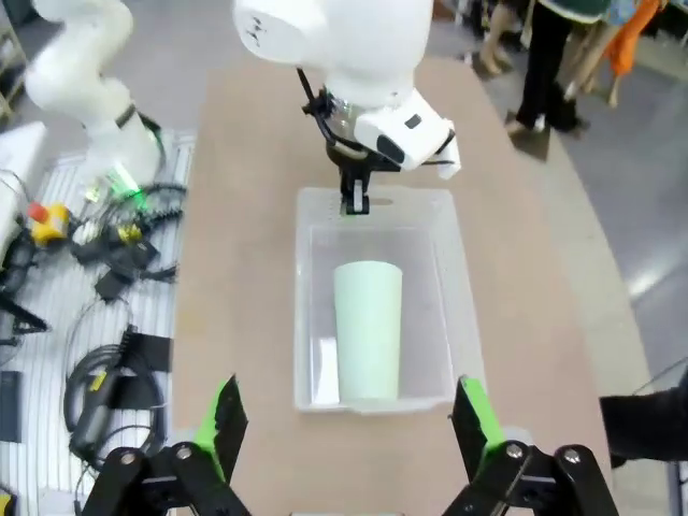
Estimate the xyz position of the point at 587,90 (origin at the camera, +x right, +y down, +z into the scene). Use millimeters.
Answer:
(1663, -1240, 2159)

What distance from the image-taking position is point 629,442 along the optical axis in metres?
0.765

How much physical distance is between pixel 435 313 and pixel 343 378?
172 millimetres

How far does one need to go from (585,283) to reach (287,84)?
4.804 ft

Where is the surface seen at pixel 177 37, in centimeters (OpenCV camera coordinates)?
(-116.0, -157.6, 214.9)

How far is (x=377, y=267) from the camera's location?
435 mm

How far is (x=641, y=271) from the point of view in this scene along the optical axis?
1549mm

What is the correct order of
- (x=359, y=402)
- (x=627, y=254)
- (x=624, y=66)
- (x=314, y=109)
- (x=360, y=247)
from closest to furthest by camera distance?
(x=314, y=109) < (x=359, y=402) < (x=360, y=247) < (x=627, y=254) < (x=624, y=66)

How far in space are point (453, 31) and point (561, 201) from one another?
1520 mm

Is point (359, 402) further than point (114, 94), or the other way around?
point (114, 94)

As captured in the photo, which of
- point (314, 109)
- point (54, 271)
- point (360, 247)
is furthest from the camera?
point (54, 271)

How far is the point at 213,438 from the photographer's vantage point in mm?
103

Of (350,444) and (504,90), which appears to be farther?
(504,90)

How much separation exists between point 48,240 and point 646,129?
325.8 centimetres

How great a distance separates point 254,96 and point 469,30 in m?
2.406

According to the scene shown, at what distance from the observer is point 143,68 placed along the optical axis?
6.528ft

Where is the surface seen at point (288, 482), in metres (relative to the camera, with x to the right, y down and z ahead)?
(-0.071, 0.254, 0.414)

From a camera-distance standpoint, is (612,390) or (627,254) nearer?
(612,390)

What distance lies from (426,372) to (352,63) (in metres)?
0.372

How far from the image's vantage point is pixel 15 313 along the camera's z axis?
1.517 feet

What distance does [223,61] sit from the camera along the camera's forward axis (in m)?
1.988

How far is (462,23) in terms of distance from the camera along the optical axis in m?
2.345

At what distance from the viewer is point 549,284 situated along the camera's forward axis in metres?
0.546
